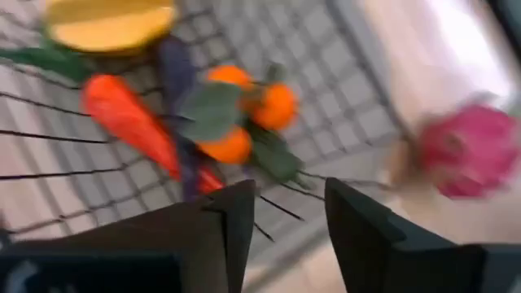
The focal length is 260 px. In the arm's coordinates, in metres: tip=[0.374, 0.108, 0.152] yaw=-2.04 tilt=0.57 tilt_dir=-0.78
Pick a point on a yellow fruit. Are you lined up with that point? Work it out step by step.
Yellow fruit: at (96, 25)
Where the gripper would land: (243, 192)
Gap right in the image ≈ -0.118 m
Gap up in the image ≈ 0.118 m
Image right, in the arm's axes = (cos(yaw), sin(yaw)) = (cos(-2.04), sin(-2.04)) = (-0.452, -0.892)
Image up, in the arm's axes = (-sin(yaw), cos(yaw)) = (0.892, -0.452)
Move = gap right × image right + gap up × image up = -0.118 × (-0.452, -0.892) + 0.118 × (0.892, -0.452) = (0.159, 0.052) m
Target = tip + move = (0.374, 0.108) + (0.159, 0.052) = (0.533, 0.160) m
Distance to move = √(0.159² + 0.052²) = 0.167 m
Lined up (within 0.02 m)? 0.167 ≥ 0.02, so no
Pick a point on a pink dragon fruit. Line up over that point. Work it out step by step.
Pink dragon fruit: at (469, 146)
Where the gripper would land: (243, 192)
Gap right in the image ≈ 0.229 m
Gap up in the image ≈ 0.048 m
Image right, in the arm's axes = (cos(yaw), sin(yaw)) = (cos(-2.04), sin(-2.04)) = (-0.452, -0.892)
Image up, in the arm's axes = (-sin(yaw), cos(yaw)) = (0.892, -0.452)
Move = gap right × image right + gap up × image up = 0.229 × (-0.452, -0.892) + 0.048 × (0.892, -0.452) = (-0.061, -0.226) m
Target = tip + move = (0.374, 0.108) + (-0.061, -0.226) = (0.313, -0.118) m
Distance to move = √((-0.061)² + (-0.226)²) = 0.234 m
Lined up before the move (within 0.02 m)? 0.234 ≥ 0.02, so no
